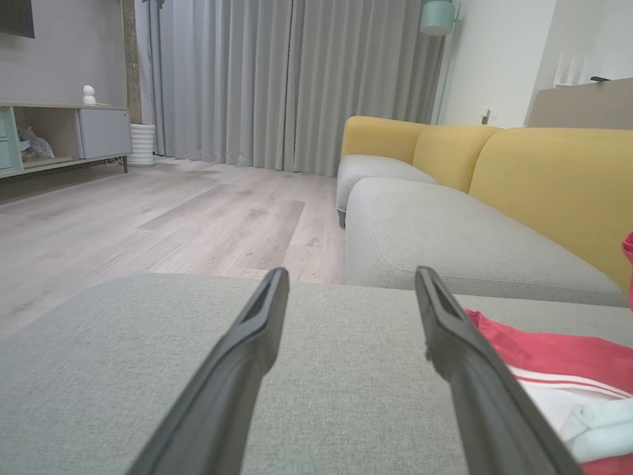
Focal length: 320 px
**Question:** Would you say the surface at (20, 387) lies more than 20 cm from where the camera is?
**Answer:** yes

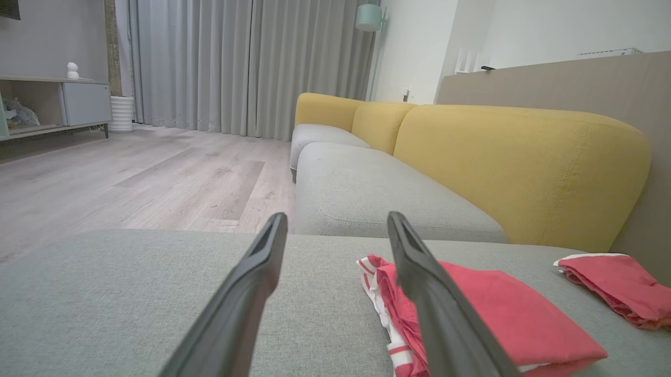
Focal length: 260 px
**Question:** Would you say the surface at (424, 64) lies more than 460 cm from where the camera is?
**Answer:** no

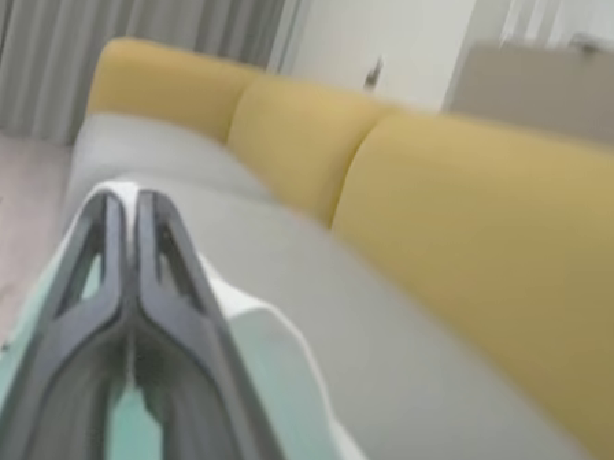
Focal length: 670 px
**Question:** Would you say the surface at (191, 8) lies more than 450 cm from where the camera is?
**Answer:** no

